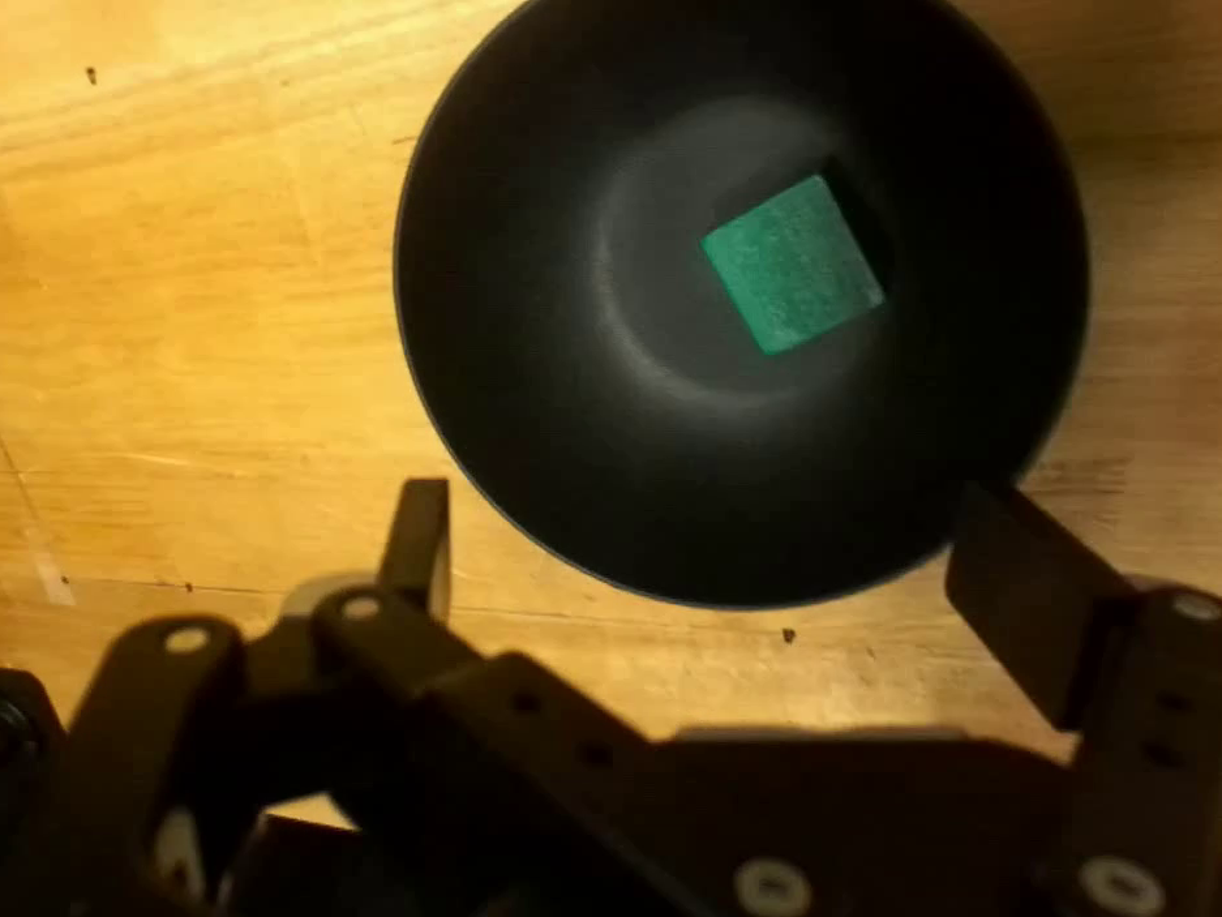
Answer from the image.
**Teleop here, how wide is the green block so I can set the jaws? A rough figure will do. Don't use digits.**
Four centimetres

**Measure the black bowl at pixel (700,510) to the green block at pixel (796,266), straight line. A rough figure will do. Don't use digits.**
Eight centimetres

